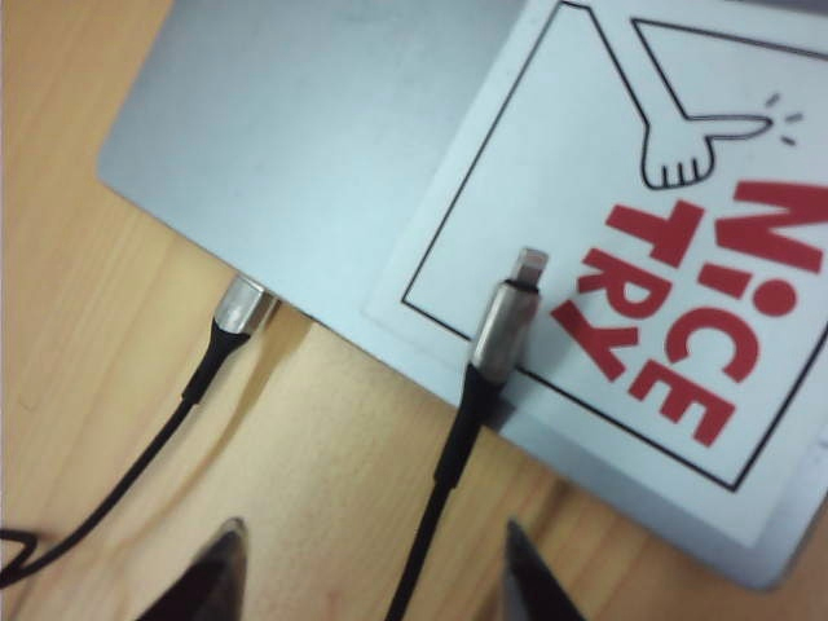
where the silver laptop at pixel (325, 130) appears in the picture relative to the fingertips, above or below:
Above
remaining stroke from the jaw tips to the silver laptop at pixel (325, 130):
9.8 cm
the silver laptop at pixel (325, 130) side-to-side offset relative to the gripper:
Left 1.9 cm
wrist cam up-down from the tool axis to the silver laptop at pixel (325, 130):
Up 4.5 cm
